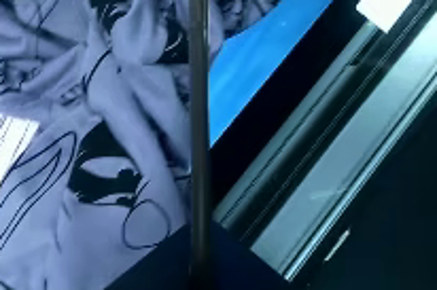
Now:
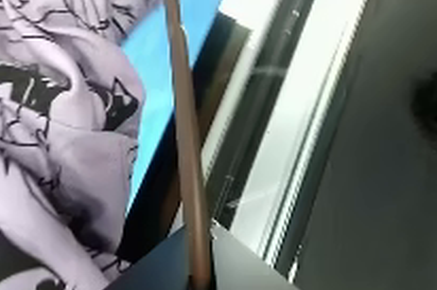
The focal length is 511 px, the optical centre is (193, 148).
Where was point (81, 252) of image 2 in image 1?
[159, 159]
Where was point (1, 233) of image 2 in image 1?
[104, 122]
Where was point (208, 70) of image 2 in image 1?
[317, 45]
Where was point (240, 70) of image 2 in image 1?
[347, 53]
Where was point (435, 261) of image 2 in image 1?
out of view
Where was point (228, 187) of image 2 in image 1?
[302, 152]
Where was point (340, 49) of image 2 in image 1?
out of view
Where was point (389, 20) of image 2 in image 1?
out of view
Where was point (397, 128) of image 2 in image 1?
out of view
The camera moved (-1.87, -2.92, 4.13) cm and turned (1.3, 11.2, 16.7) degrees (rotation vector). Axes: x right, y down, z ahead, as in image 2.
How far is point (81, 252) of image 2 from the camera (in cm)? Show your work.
In image 1: (159, 159)
Lens distortion: small
With the camera's turn undone = (159, 159) rotated by (-1.3, -11.2, -16.7) degrees = (64, 195)
Parallax in y = 195 - 252 = -57 px
Pixels from centre = 195 - 148 = 47 px
Depth = (focal length × move down - pixels from centre × move ahead) / parallax = (511 × (-2.92) - 47 × 4.13) / (-57) = (-1492.12 - 194.11) / (-57) = -1686.23 / (-57) = 29.6 cm
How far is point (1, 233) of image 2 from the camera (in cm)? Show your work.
In image 1: (104, 122)
Lens distortion: small
With the camera's turn undone = (104, 122) rotated by (-1.3, -11.2, -16.7) degrees = (-5, 176)
Parallax in y = 176 - 233 = -57 px
Pixels from centre = 176 - 148 = 28 px
Depth = (focal length × move down - pixels from centre × move ahead) / parallax = (511 × (-2.92) - 28 × 4.13) / (-57) = (-1492.12 - 115.64) / (-57) = -1607.76 / (-57) = 28.2 cm
